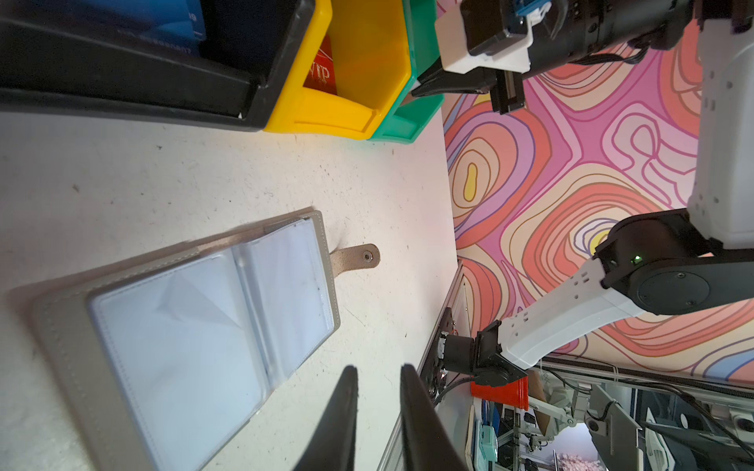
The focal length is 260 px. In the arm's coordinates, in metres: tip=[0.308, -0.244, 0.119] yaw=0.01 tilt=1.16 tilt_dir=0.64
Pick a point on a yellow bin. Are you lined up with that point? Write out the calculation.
Yellow bin: at (365, 25)
Going straight down, the gripper lands at: (211, 344)
Error right in the picture ≈ 0.085 m
Error up in the picture ≈ 0.225 m
Picture right, in the arm's axes = (cos(yaw), sin(yaw)) = (cos(0.01), sin(0.01)) = (1.000, 0.010)
Picture up, in the arm's axes = (-sin(yaw), cos(yaw)) = (-0.010, 1.000)
Move = error right × picture right + error up × picture up = 0.085 × (1.000, 0.010) + 0.225 × (-0.010, 1.000) = (0.083, 0.226) m
Goal = tip + move = (0.308, -0.244) + (0.083, 0.226) = (0.391, -0.018) m
Length of the move = √(0.083² + 0.226²) = 0.241 m
Lined up (within 0.02 m)? 0.241 ≥ 0.02, so no
